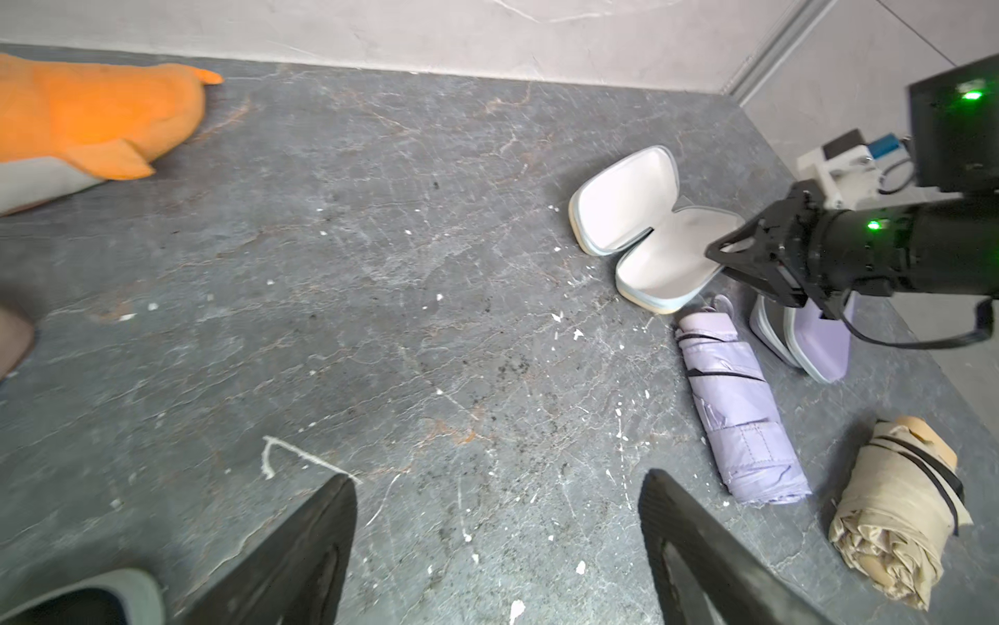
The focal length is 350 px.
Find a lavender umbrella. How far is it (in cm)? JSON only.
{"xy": [733, 398], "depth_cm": 30.3}
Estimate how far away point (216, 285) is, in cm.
26.6
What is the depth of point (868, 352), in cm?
43.2
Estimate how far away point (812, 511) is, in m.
0.315
